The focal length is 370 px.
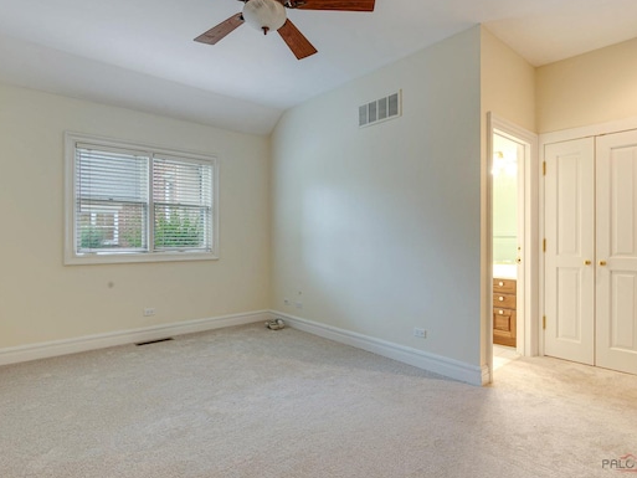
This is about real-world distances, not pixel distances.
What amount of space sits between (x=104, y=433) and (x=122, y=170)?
3.02 meters

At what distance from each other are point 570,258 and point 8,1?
524 centimetres

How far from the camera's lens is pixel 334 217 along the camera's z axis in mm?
4502

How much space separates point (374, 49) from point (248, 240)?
3.08 m

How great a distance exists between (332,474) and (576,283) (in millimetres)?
3072

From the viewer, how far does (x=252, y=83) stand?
4296mm

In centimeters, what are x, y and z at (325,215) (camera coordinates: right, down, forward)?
(9, -29, 463)

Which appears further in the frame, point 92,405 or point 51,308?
point 51,308

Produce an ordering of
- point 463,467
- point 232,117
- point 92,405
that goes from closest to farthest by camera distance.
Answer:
point 463,467 < point 92,405 < point 232,117

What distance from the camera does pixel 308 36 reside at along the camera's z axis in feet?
10.6

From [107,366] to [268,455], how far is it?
2248 millimetres

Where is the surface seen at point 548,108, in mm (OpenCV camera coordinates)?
(2336, -1327, 3751)

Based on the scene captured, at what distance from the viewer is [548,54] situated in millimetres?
3539

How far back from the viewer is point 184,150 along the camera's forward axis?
483 cm

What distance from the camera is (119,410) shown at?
8.83ft

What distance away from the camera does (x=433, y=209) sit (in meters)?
3.40

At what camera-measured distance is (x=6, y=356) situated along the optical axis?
368 cm

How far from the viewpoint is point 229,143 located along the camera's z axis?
5217 millimetres

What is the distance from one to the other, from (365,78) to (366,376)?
3.05 meters

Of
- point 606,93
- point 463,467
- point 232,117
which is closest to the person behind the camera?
point 463,467

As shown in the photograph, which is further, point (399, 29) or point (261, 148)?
point (261, 148)

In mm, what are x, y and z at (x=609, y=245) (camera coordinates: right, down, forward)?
(2683, 55, 3415)
